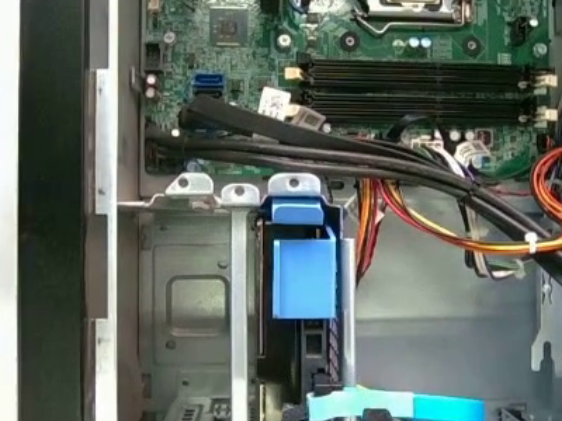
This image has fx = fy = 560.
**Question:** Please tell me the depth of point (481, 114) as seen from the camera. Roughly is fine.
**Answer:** 32 centimeters.

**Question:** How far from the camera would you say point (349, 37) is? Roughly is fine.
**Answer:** 33 centimeters.

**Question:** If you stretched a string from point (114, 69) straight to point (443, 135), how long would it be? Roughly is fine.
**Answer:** 21 centimeters.

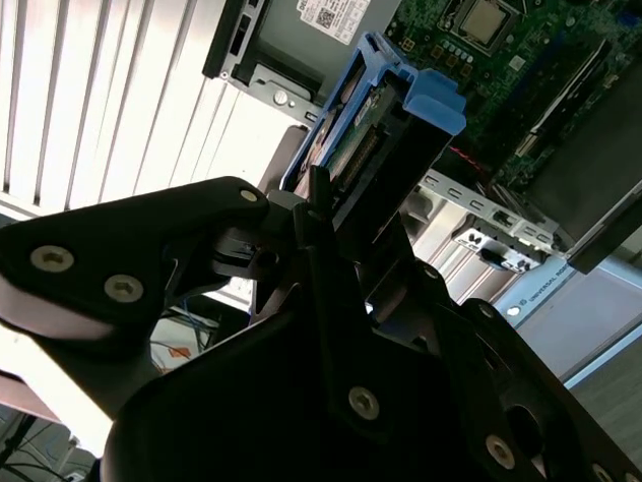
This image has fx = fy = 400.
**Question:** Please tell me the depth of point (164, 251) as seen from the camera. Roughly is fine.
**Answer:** 8 centimeters.

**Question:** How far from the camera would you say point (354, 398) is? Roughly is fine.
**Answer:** 7 centimeters.

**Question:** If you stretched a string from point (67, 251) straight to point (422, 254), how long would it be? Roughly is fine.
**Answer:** 52 centimeters.

